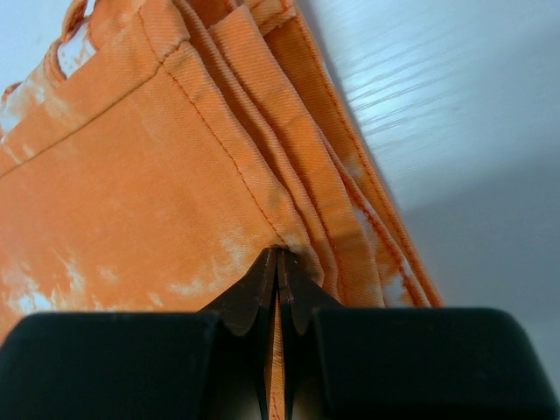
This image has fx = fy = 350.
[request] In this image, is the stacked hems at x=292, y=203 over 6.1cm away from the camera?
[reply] yes
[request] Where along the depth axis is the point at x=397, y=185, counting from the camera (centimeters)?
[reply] around 12.8cm
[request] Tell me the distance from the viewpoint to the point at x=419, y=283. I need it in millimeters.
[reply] around 130mm
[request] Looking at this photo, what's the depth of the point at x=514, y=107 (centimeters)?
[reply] around 10.7cm
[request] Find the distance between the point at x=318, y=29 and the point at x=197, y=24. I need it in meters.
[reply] around 0.044m
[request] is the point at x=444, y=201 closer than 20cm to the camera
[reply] yes
